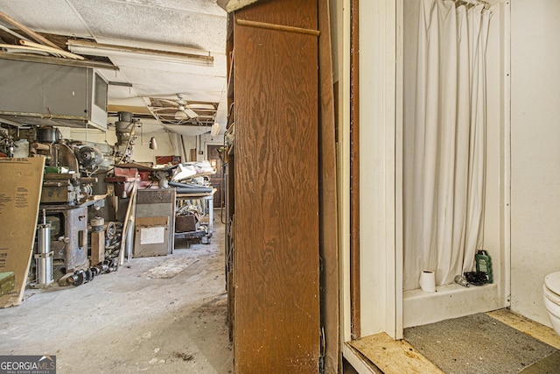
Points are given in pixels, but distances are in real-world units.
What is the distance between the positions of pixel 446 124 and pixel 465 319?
1.16 metres

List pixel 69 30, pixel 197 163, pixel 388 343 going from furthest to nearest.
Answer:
pixel 197 163 > pixel 69 30 > pixel 388 343

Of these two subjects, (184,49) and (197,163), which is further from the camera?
(197,163)

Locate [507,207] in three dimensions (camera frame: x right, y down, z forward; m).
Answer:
(1.41, 0.12, 1.58)

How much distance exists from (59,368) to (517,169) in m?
2.98

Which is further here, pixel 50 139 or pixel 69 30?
pixel 50 139

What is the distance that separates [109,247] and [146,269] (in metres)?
0.74

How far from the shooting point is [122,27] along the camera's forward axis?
2.39 metres

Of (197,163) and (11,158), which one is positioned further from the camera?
(197,163)

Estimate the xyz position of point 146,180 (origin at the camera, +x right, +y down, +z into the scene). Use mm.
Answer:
(-2220, -102, 4234)

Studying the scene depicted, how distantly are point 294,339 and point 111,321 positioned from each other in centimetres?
158

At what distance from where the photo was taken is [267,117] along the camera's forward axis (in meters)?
1.35

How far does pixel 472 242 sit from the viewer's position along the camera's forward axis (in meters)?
1.64

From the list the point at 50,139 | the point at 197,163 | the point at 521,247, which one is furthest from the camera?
the point at 197,163

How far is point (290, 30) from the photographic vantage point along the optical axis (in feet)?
4.53

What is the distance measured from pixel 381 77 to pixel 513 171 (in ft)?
3.43

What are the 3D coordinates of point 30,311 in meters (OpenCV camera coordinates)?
(-2.15, 1.07, 2.20)

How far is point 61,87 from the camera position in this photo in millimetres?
2846

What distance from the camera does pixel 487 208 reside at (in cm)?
165

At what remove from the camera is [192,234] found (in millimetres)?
4148

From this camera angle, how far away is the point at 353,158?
133cm

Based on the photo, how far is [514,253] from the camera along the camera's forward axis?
1.54m

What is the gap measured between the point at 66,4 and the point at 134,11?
50cm
